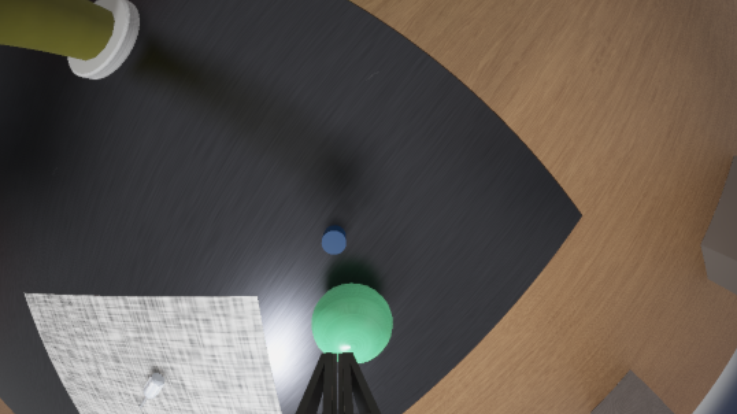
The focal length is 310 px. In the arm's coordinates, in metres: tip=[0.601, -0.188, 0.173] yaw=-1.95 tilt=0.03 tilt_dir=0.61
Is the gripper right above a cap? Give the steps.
Cap: pixel (334, 240)
Where the gripper would land: (341, 237)
Error right in the picture ≈ -0.006 m
Error up in the picture ≈ -0.002 m
Picture right, in the arm's axes = (cos(yaw), sin(yaw)) = (cos(-1.95), sin(-1.95)) = (-0.370, -0.929)
Picture up, in the arm's axes = (-sin(yaw), cos(yaw)) = (0.929, -0.370)
Move = error right × picture right + error up × picture up = -0.006 × (-0.370, -0.929) + (-0.002) × (0.929, -0.370) = (0.000, 0.006) m
New position = tip + move = (0.601, -0.188) + (0.000, 0.006) = (0.601, -0.182) m
Distance to move = √(0.000² + 0.006²) = 0.006 m
Lined up (within 0.02 m)? 0.006 < 0.02, so yes
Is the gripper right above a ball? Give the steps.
Ball: pixel (352, 321)
Where the gripper would land: (341, 237)
Error right in the picture ≈ 0.007 m
Error up in the picture ≈ -0.051 m
Picture right, in the arm's axes = (cos(yaw), sin(yaw)) = (cos(-1.95), sin(-1.95)) = (-0.370, -0.929)
Picture up, in the arm's axes = (-sin(yaw), cos(yaw)) = (0.929, -0.370)
Move = error right × picture right + error up × picture up = 0.007 × (-0.370, -0.929) + (-0.051) × (0.929, -0.370) = (-0.050, 0.012) m
New position = tip + move = (0.601, -0.188) + (-0.050, 0.012) = (0.551, -0.176) m
Distance to move = √((-0.050)² + 0.012²) = 0.051 m
Lined up (within 0.02 m)? 0.051 ≥ 0.02, so no
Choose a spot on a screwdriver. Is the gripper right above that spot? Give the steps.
Screwdriver: pixel (152, 387)
Where the gripper would land: (341, 237)
Error right in the picture ≈ -0.227 m
Error up in the picture ≈ -0.181 m
Picture right, in the arm's axes = (cos(yaw), sin(yaw)) = (cos(-1.95), sin(-1.95)) = (-0.370, -0.929)
Picture up, in the arm's axes = (-sin(yaw), cos(yaw)) = (0.929, -0.370)
Move = error right × picture right + error up × picture up = -0.227 × (-0.370, -0.929) + (-0.181) × (0.929, -0.370) = (-0.084, 0.278) m
New position = tip + move = (0.601, -0.188) + (-0.084, 0.278) = (0.517, 0.090) m
Distance to move = √((-0.084)² + 0.278²) = 0.290 m
Lined up (within 0.02 m)? 0.290 ≥ 0.02, so no
